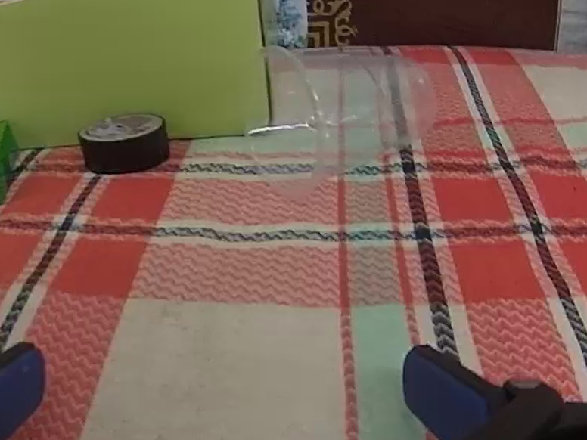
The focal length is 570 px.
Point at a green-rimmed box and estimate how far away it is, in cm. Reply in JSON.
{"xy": [167, 26], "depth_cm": 26.4}
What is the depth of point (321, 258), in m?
0.21
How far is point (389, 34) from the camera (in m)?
0.41
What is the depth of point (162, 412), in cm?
16.1
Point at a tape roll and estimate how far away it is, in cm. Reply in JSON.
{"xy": [134, 142], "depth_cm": 27.2}
